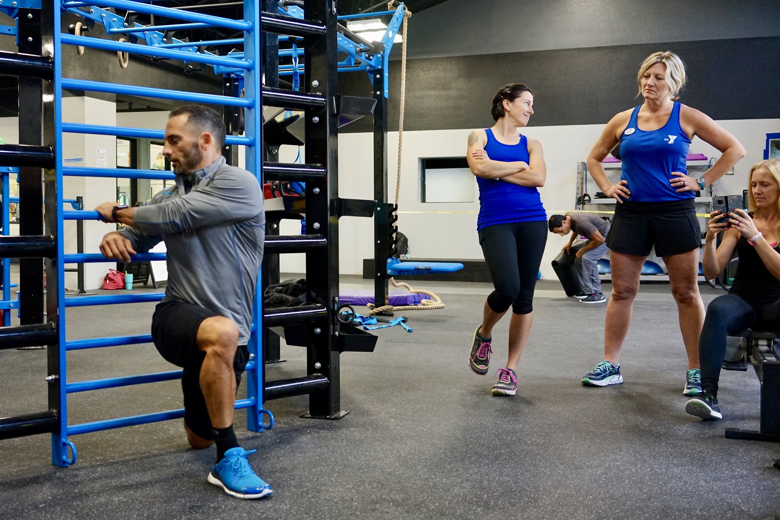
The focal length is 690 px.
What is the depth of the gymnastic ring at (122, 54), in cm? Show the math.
Edge pixels: (123, 37), (123, 68)
Physical span ~ 18.7 cm
Span in pixels = 68 - 37 = 31 px
Depth = focal length * physical span / span in pixels = 690 * 18.7 / 31 = 416.2 cm
